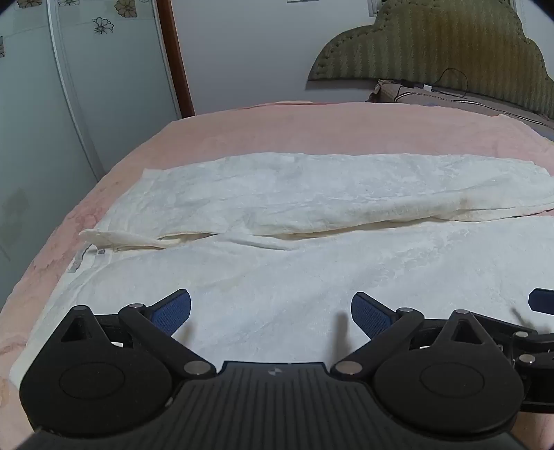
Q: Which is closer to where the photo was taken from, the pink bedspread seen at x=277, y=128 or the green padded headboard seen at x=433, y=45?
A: the pink bedspread
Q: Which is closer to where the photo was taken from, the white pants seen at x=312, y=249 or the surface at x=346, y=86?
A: the white pants seen at x=312, y=249
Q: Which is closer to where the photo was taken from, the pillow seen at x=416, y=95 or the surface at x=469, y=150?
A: the surface at x=469, y=150
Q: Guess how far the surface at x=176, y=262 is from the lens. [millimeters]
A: 218 millimeters
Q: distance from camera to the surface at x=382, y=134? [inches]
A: 17.2 inches
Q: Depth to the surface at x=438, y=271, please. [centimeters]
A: 18.8 centimeters
